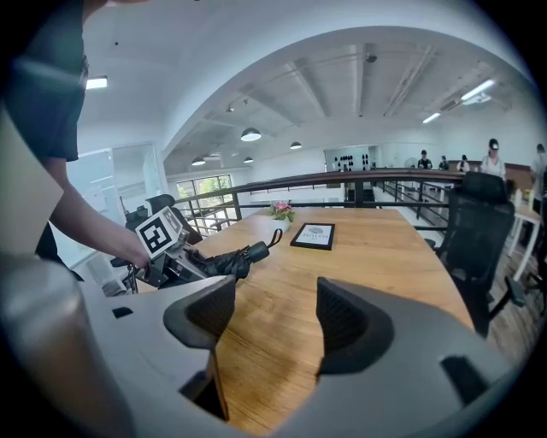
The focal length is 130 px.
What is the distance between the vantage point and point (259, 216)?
0.913m

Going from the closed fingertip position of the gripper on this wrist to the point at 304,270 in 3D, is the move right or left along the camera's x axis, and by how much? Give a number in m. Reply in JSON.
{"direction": "right", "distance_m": 0.088}

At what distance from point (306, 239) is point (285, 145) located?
19.624ft

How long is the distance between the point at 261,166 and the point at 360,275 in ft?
21.277

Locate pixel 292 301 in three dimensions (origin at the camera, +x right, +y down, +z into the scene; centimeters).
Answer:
(3.7, 19.2, 25.6)

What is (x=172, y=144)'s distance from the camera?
6.364 ft

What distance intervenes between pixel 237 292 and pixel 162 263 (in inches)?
7.64

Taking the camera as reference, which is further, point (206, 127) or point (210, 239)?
point (206, 127)

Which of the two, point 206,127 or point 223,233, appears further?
point 206,127

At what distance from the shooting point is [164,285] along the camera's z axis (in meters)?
0.196

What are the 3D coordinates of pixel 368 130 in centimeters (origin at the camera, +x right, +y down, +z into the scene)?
(365.2, -336.3, 388.0)

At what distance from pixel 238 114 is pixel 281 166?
9.981ft

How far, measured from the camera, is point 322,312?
0.076 m

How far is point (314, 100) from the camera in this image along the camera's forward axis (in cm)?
327.2

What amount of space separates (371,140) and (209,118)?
5.934 meters

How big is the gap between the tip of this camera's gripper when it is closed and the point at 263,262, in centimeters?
32.4

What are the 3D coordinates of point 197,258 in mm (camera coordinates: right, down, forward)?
(-190, 103, 273)

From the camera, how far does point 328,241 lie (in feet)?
1.473

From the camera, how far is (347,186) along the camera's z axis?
433.7 centimetres

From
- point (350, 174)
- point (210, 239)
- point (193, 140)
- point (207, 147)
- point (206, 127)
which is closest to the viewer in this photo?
point (210, 239)

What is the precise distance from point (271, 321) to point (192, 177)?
19.323 ft

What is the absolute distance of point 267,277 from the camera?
0.341m

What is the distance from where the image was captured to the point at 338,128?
14.393ft

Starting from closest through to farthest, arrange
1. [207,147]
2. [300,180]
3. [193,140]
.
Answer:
[300,180] → [193,140] → [207,147]

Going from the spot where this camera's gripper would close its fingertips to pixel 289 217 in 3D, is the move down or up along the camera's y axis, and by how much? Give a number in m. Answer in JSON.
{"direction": "up", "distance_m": 0.044}

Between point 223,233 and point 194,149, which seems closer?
point 223,233

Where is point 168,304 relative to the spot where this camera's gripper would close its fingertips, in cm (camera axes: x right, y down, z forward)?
(-4.3, -1.2, -6.4)
